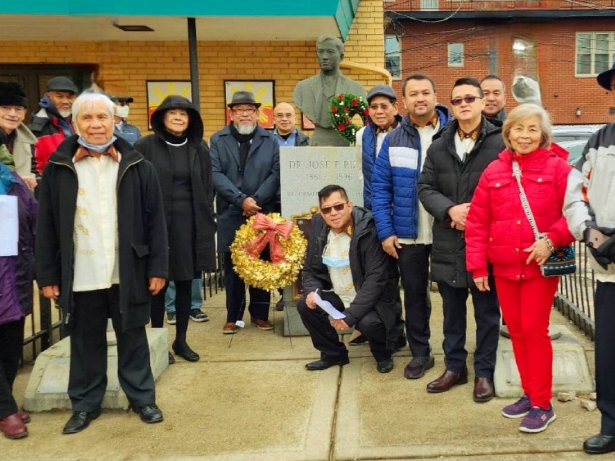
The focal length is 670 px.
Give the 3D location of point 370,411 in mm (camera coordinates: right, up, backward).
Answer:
(381, -1102, -4123)

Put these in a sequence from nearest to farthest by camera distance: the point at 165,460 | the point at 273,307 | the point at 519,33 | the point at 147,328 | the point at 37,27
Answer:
the point at 165,460, the point at 147,328, the point at 273,307, the point at 37,27, the point at 519,33

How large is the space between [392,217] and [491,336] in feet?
3.43

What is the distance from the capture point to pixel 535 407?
12.5 feet

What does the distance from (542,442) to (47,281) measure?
2.87 m

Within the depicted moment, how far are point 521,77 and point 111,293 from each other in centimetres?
323

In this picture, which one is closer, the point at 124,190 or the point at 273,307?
the point at 124,190

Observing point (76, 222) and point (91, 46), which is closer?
point (76, 222)

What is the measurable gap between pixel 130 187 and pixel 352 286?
189cm

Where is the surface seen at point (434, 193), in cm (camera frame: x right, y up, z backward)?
(81, 23, -431)

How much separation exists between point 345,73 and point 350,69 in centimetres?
9

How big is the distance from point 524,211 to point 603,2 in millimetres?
33183

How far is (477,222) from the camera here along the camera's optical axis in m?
3.87

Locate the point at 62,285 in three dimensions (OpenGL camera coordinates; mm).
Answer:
(-1402, -314, -3816)

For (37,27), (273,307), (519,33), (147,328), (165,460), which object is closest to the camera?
(165,460)

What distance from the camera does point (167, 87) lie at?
379 inches

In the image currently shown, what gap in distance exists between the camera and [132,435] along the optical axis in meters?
3.89

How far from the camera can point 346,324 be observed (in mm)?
4672

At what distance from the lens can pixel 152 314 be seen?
5132 mm

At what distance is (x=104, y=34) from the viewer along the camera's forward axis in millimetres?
9066

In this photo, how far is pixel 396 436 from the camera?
147 inches

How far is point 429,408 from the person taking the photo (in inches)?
162

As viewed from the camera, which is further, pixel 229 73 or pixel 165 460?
pixel 229 73
